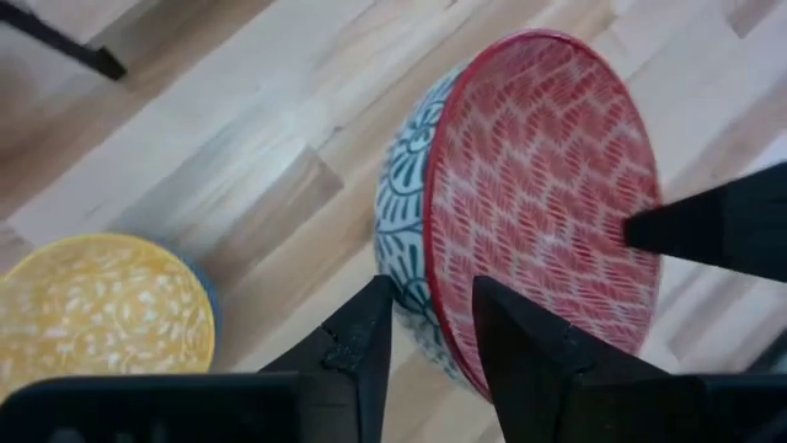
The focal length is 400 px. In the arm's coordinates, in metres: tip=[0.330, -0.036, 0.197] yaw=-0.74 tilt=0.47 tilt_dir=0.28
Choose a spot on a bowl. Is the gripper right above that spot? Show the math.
Bowl: pixel (540, 196)
Where the gripper would land: (434, 295)
Error right in the image ≈ 0.061 m
Error up in the image ≈ 0.034 m
Image right, in the arm's axes = (cos(yaw), sin(yaw)) = (cos(-0.74), sin(-0.74)) = (0.738, -0.674)
Image up, in the arm's axes = (-sin(yaw), cos(yaw)) = (0.674, 0.738)
Move = error right * image right + error up * image up = 0.061 * (0.738, -0.674) + 0.034 * (0.674, 0.738) = (0.068, -0.016) m
Goal = tip + move = (0.330, -0.036) + (0.068, -0.016) = (0.398, -0.052) m
Distance to move = sqrt(0.068^2 + (-0.016)^2) = 0.070 m
Lined up (within 0.02 m)? 0.070 >= 0.02, so no
